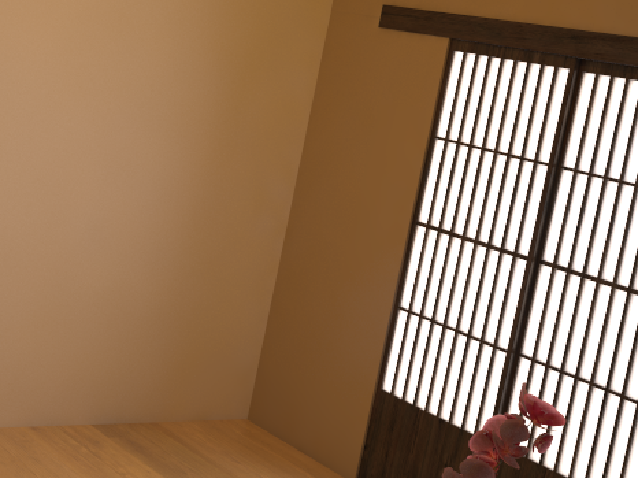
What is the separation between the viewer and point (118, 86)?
5.13m

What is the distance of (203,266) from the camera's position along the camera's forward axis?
18.6 ft

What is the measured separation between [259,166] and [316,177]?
0.28m

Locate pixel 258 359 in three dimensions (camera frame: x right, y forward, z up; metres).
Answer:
(-0.30, 6.03, -0.59)

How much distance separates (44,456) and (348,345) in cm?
145

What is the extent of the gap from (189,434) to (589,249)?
6.74 feet

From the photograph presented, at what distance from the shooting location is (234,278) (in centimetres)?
581

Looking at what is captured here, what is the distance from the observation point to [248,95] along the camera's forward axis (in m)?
5.60

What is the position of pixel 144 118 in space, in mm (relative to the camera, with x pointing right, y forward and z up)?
(-765, 5259, 527)

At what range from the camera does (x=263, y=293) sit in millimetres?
5949

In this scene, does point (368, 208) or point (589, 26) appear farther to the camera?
point (368, 208)

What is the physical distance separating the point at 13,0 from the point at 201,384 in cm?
209

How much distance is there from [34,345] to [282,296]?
1296 millimetres

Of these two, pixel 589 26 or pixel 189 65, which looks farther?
pixel 189 65

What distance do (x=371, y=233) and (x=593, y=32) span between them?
1.39 m

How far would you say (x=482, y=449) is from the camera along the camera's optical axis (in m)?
1.80

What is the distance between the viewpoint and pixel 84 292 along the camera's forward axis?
5.28 m

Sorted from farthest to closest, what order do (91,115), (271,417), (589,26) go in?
(271,417) > (91,115) > (589,26)

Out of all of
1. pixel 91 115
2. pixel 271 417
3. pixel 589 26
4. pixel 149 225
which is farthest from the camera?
pixel 271 417

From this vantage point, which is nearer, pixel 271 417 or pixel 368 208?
pixel 368 208

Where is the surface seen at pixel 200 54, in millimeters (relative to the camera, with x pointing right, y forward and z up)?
(-530, 5368, 826)

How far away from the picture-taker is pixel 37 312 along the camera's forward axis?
5.15 meters

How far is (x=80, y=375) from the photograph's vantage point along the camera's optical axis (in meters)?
5.37
